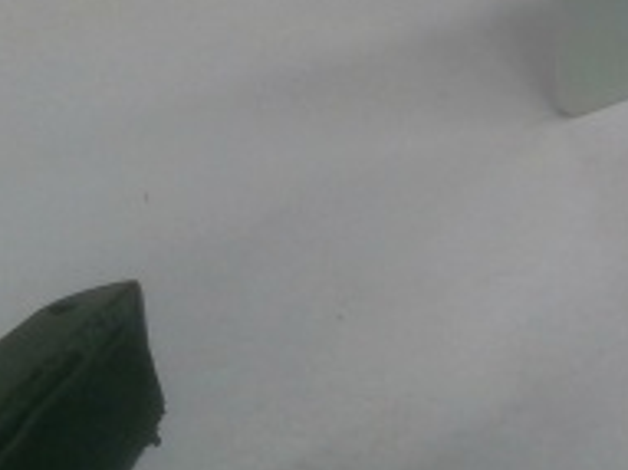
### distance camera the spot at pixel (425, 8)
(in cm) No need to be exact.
Approximately 23 centimetres.

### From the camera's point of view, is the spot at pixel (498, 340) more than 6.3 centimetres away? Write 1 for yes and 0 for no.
1

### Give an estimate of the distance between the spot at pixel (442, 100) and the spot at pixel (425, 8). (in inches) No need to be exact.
Approximately 2 inches.

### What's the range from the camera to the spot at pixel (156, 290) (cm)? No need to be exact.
Approximately 16 centimetres.

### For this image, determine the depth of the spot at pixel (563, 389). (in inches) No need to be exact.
Approximately 6 inches.

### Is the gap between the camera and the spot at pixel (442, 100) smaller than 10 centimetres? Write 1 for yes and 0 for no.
0

